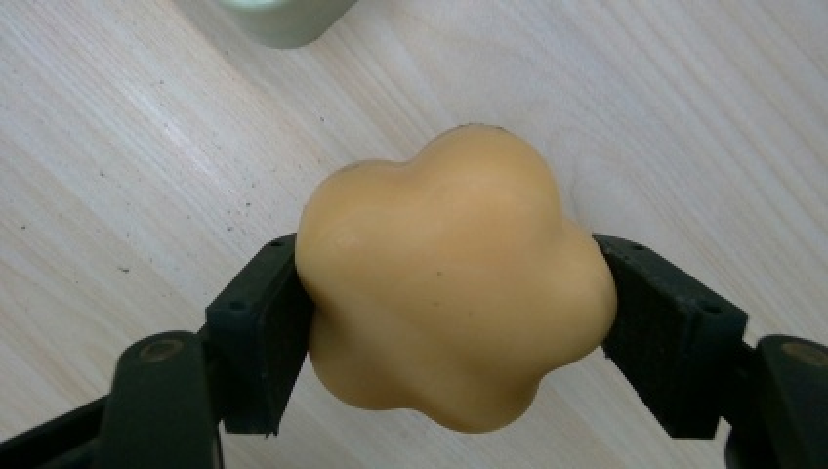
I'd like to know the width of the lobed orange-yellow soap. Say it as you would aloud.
Six centimetres.
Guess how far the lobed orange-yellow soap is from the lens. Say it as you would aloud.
Seven centimetres.
